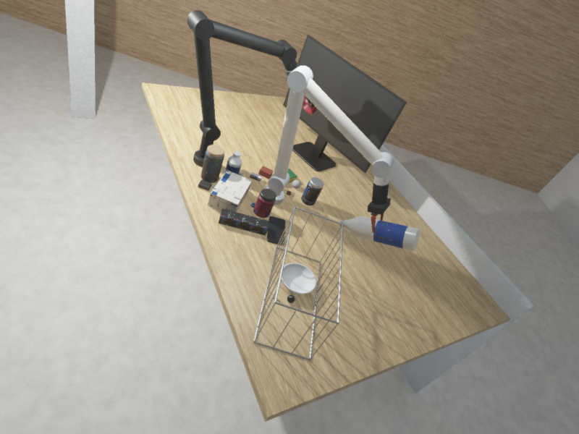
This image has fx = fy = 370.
how far away is the bowl at pixel (x=298, y=278) from the monitor at pixel (x=352, y=100)
Round it. Reply in plain English.
0.9 m or so.

how far away is the jar at pixel (x=265, y=203) from the surface at (x=318, y=179)
Round it. Reply in plain English.
0.3 m or so.

how far away is the surface at (x=207, y=335) from the surface at (x=108, y=348)
Round it. Reply in plain English.
0.4 m or so.

how far away is the surface at (x=85, y=29) from the surface at (x=279, y=310)
Round it. Reply in plain English.
2.3 m or so.

